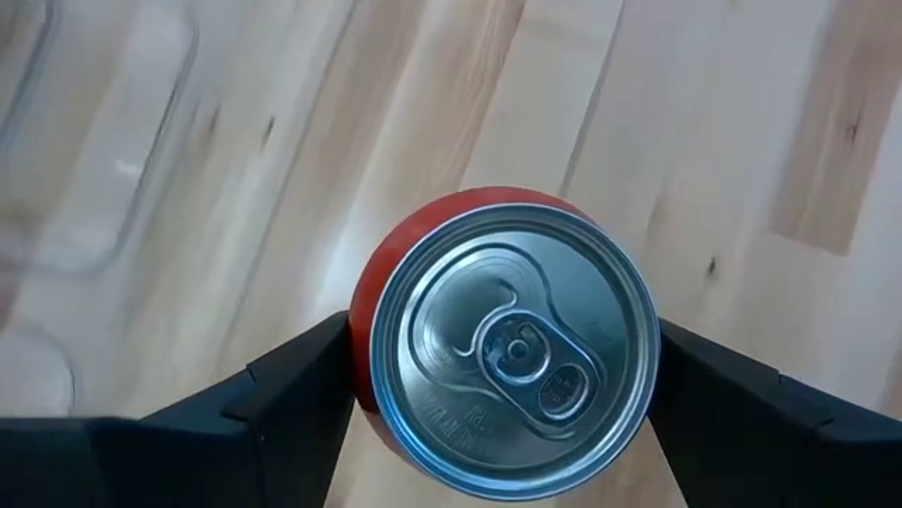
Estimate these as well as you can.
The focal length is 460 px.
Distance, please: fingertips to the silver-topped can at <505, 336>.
Approximately 2.6 centimeters.

